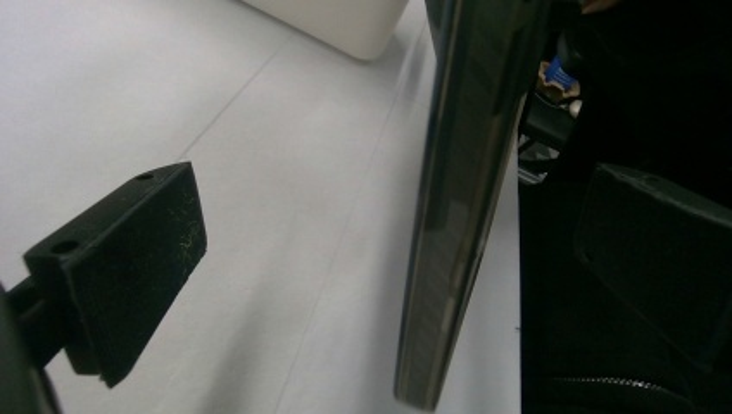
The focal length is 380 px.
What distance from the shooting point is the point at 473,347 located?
0.614 ft

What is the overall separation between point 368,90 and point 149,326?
0.24 meters

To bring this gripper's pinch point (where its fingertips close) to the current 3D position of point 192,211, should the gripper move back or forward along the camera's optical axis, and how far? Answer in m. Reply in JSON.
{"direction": "back", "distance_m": 0.022}

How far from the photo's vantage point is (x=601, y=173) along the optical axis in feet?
0.27

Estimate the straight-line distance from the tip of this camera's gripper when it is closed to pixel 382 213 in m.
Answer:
0.11

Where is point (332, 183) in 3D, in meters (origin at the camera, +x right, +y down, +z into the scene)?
(-0.019, -0.014, 0.216)

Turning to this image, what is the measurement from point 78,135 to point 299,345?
0.15 m

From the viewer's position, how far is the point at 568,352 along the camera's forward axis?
19.8 centimetres

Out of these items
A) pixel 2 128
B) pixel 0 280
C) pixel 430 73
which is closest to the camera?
pixel 0 280

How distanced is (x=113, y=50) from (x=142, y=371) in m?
0.19

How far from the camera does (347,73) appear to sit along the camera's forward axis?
0.931 feet

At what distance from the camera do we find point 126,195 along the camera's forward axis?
0.07 metres

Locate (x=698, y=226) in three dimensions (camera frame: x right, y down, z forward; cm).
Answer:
(5.7, 0.3, 6.4)

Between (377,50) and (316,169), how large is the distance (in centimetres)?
12.8

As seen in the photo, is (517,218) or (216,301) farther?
(517,218)

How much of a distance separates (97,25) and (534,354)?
1.047ft

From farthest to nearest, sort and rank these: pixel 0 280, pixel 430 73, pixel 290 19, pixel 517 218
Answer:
pixel 430 73, pixel 290 19, pixel 517 218, pixel 0 280

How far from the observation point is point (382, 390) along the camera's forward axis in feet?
0.53

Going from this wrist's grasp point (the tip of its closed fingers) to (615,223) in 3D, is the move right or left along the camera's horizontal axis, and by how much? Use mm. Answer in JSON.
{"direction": "right", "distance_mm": 48}

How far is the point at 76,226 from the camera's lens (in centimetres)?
6.0

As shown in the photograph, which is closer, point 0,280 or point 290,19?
point 0,280

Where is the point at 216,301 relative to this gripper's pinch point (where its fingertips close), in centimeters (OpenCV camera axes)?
(-6.8, 4.4, 5.0)

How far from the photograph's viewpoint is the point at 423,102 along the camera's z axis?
296mm

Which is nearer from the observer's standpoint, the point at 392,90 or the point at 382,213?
the point at 382,213

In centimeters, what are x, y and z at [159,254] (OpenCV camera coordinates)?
(-4.0, 0.9, 7.3)

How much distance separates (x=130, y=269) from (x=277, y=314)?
10.6cm

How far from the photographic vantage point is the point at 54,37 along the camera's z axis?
20.9cm
